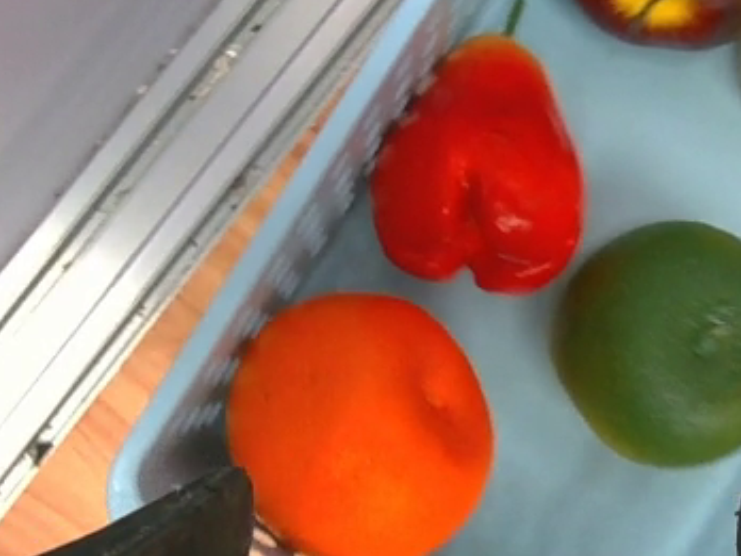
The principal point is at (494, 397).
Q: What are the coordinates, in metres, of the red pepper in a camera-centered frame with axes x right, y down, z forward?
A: (-0.004, -0.062, 0.224)
